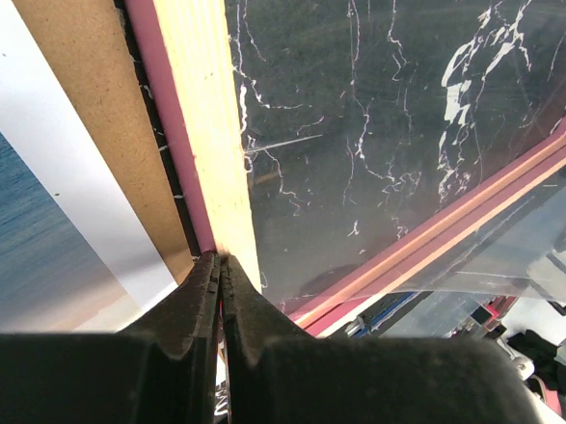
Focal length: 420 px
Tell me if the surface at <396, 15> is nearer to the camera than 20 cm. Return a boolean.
True

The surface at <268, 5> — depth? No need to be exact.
11 cm

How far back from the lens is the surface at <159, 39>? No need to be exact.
9 cm

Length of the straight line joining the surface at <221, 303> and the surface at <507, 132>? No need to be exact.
27 cm

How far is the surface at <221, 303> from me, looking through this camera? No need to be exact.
10 cm

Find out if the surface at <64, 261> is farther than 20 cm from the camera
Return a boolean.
False

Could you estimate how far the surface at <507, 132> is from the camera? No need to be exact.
30 cm

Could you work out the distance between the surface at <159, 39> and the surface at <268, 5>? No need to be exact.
4 cm

